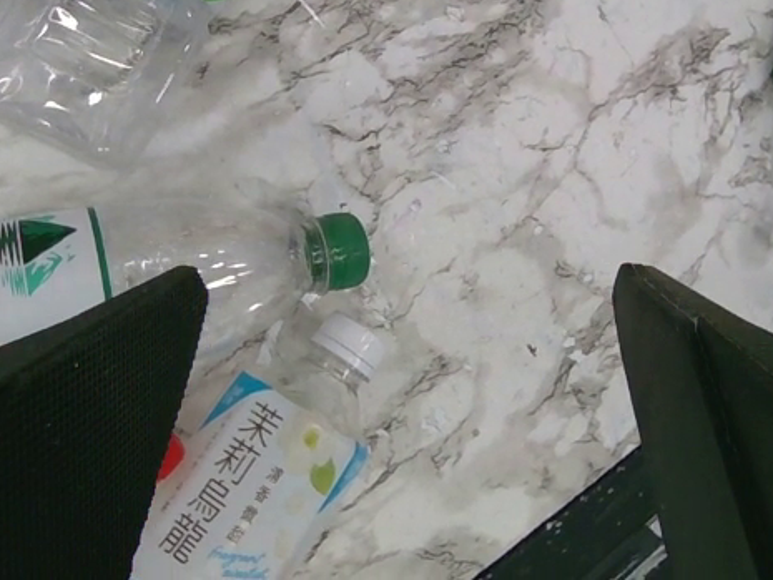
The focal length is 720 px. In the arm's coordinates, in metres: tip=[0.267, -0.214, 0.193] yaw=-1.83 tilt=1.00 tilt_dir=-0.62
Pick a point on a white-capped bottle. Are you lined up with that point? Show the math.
White-capped bottle: at (276, 451)
Spot straight below the gripper: (230, 246)
Offset right in the picture ≈ 0.011 m
Offset up in the picture ≈ -0.074 m
Picture right, in the arm's axes = (cos(yaw), sin(yaw)) = (cos(-1.83), sin(-1.83)) = (-0.256, -0.967)
Picture up, in the arm's axes = (-sin(yaw), cos(yaw)) = (0.967, -0.256)
Move = offset right * picture right + offset up * picture up = 0.011 * (-0.256, -0.967) + (-0.074) * (0.967, -0.256) = (-0.074, 0.008) m
Target = tip + move = (0.267, -0.214) + (-0.074, 0.008) = (0.193, -0.206) m
Distance to move = sqrt((-0.074)^2 + 0.008^2) = 0.074 m
Lined up (within 0.02 m)? 0.074 >= 0.02, so no
